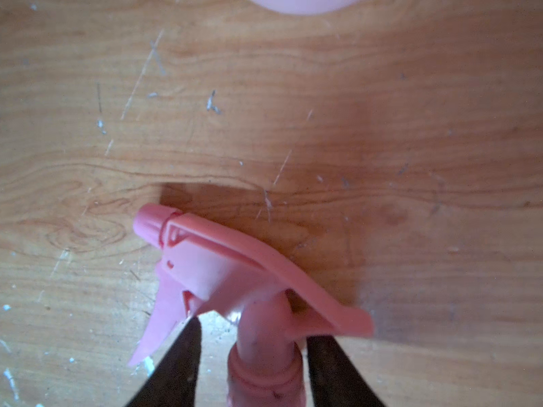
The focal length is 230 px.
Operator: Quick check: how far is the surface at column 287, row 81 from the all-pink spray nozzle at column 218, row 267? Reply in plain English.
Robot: I'd say 2.7 in.
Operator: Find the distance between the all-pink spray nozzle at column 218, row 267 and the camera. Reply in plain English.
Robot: About 3.1 in from the camera.
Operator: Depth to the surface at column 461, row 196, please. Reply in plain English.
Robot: Somewhere near 3.5 in.
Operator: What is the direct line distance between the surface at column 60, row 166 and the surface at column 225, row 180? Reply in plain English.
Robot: About 3.2 in apart.
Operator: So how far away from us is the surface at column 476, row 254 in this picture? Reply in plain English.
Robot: The depth is 3.6 in.
